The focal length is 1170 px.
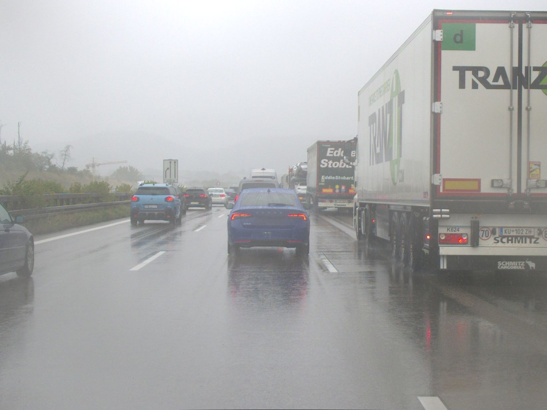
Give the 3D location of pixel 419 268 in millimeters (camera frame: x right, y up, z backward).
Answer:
(2127, -919, -16988)

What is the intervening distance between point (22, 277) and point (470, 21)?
7.27 m

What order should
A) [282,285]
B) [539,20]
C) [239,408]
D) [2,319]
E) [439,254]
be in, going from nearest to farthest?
[239,408]
[2,319]
[539,20]
[439,254]
[282,285]

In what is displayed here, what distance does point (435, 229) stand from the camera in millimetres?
17024

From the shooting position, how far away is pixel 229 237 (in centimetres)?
2415

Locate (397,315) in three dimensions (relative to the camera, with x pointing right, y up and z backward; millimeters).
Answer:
(1778, -1584, -16872)

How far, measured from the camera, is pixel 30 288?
15.5 metres

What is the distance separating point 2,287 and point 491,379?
7.04 m

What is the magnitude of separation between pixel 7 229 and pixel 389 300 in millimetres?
5497

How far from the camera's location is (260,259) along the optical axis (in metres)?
24.1

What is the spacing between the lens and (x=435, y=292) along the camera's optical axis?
17.0 m

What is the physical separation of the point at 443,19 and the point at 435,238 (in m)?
3.19

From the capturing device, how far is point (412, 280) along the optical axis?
1704 centimetres

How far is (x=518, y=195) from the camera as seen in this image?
55.5 feet

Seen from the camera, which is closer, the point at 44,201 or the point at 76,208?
the point at 44,201

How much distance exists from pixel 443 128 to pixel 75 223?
25.0m

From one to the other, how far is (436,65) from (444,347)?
4.03 m

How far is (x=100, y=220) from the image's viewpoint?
44962 millimetres

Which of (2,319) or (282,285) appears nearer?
(2,319)

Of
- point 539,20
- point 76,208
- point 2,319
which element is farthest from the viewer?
point 76,208

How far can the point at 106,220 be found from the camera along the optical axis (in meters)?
46.1

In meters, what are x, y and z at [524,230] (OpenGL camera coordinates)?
(3.64, -0.37, -16.99)
